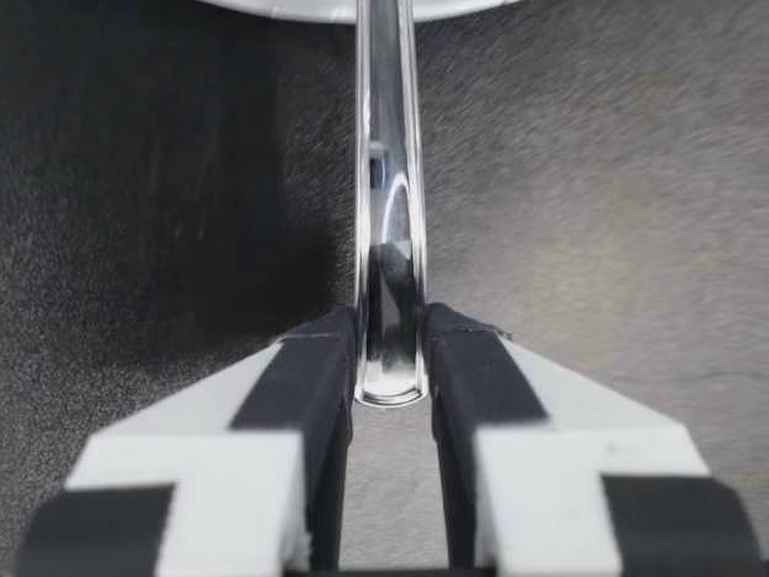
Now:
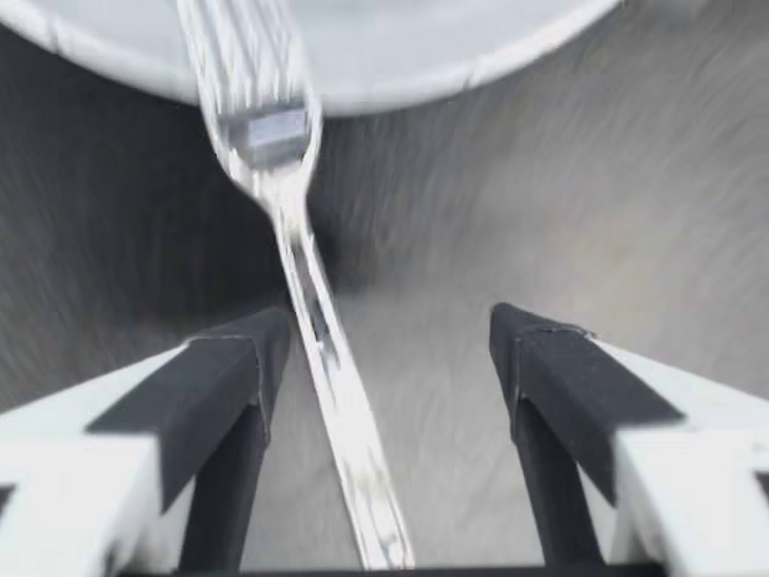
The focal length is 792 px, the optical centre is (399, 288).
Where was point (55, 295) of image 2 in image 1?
[39, 212]
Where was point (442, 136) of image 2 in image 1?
[474, 59]
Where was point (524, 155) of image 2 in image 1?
[560, 86]
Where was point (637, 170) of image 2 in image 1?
[677, 109]
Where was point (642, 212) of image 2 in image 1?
[679, 156]
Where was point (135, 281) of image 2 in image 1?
[130, 201]
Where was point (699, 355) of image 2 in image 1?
[730, 315]
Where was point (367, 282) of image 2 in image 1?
hidden
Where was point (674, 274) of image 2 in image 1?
[709, 225]
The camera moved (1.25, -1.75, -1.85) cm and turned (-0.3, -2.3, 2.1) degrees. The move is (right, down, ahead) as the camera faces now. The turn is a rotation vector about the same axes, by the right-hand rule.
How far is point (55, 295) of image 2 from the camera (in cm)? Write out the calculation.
In image 1: (39, 212)
Lens distortion: small
With the camera's turn undone = (39, 212) rotated by (0.3, 2.3, -2.1) degrees = (74, 222)
Disparity in y = 222 - 295 = -73 px
Pixels from centre = 222 - 288 = -66 px
Depth = (focal length × move down - pixels from centre × move ahead) / disparity = (792 × (-1.75) - (-66) × (-1.85)) / (-73) = (-1386 - 122.1) / (-73) = -1508.1 / (-73) = 20.7 cm
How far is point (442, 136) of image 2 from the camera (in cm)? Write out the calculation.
In image 1: (474, 59)
Lens distortion: small
With the camera's turn undone = (474, 59) rotated by (0.3, 2.3, -2.1) degrees = (498, 50)
Disparity in y = 50 - 136 = -86 px
Pixels from centre = 50 - 288 = -238 px
Depth = (focal length × move down - pixels from centre × move ahead) / disparity = (792 × (-1.75) - (-238) × (-1.85)) / (-86) = (-1386 - 440.3) / (-86) = -1826.3 / (-86) = 21.2 cm
